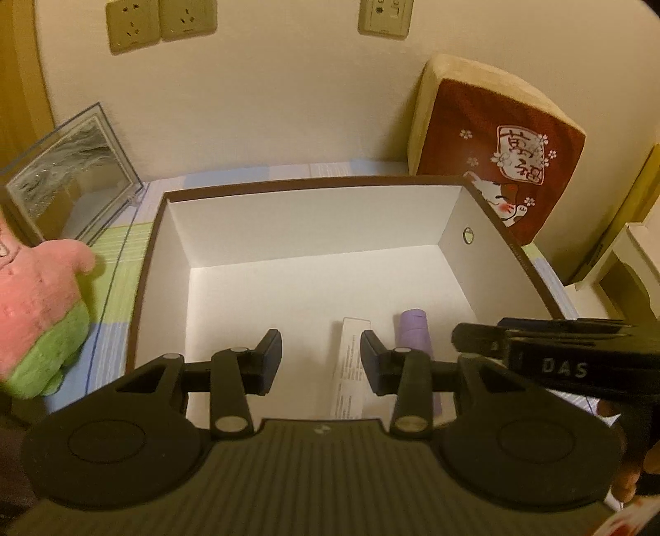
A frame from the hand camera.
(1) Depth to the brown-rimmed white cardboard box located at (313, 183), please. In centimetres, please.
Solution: 30.9 cm.
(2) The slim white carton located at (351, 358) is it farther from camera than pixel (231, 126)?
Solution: No.
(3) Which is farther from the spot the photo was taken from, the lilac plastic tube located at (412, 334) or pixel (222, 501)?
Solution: The lilac plastic tube located at (412, 334).
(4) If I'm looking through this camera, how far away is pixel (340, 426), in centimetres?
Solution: 6.1 cm.
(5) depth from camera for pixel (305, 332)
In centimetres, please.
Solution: 32.3 cm.
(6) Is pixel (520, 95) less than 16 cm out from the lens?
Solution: No.
